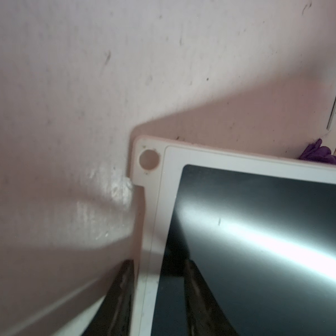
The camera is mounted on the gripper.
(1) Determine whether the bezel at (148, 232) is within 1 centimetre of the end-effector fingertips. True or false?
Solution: False.
